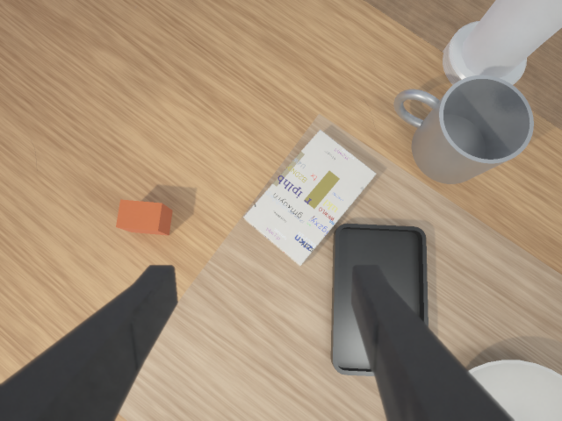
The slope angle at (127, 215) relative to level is 0°.
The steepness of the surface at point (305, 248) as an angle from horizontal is 0°.
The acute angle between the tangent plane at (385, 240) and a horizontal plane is 0°.
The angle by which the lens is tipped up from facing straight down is 11°.
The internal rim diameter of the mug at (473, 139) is 3 inches.
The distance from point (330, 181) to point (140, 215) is 8 inches.
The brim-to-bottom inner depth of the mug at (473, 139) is 3 inches.
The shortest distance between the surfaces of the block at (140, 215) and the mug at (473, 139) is 10 inches.
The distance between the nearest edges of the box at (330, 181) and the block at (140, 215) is 3 inches.
